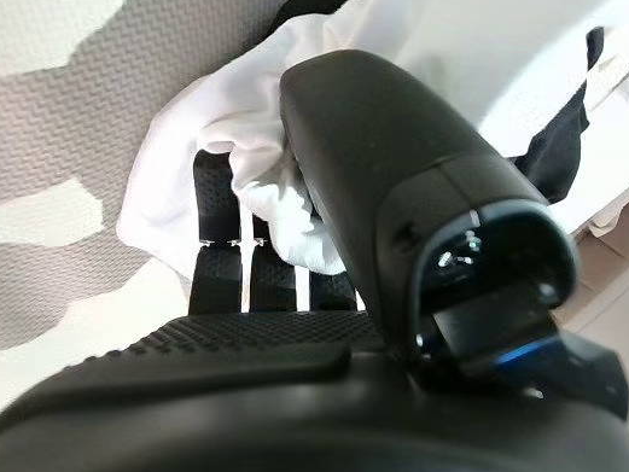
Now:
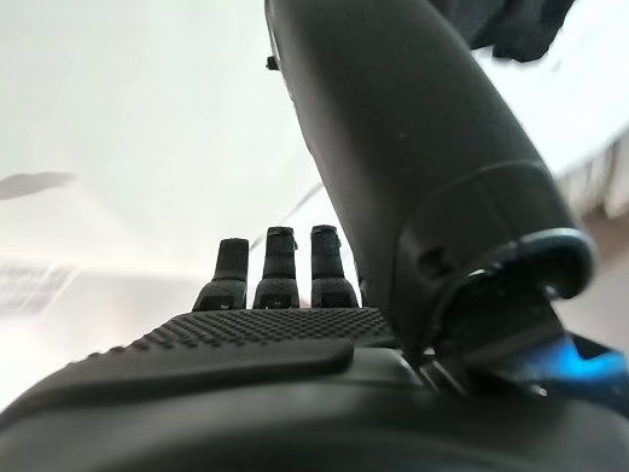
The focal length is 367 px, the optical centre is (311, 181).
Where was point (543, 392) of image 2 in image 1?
on the gripper
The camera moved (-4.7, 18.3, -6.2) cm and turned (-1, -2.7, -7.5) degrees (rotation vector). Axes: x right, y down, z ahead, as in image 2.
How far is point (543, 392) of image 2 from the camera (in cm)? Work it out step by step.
In image 1: it moves with the camera, so can't triangulate
Estimated depth ≈ 4.7 cm
